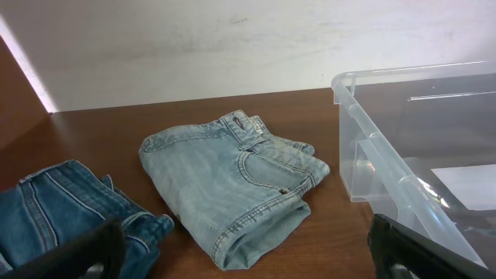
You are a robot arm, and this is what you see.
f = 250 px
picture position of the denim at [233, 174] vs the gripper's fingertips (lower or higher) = higher
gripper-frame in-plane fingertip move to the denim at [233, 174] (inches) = 1 to the left; 5 down
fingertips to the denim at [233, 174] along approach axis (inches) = 8
